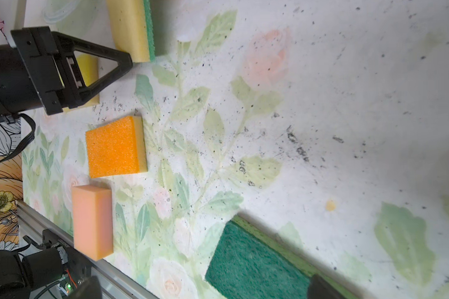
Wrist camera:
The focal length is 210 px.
Are the gripper fingertips closer than 50 cm to the cream rectangular foam sponge at (92, 198)? Return a boolean.

True

In the left-right direction, how far is the dark green sponge at (262, 277) from the fingers? A rough figure will do.

5 cm to the right

Relative to my fingertips, how far to the side is the stray yellow sponge at (115, 142)? A rough figure will do.

12 cm to the left

How much more must the gripper move forward for its fingers to be level with the stray yellow sponge at (115, 142)? A rough figure will do.

21 cm

What's the forward offset of the dark green sponge at (262, 277) from the fingertips along the tool axis? A rough figure will do.

6 cm

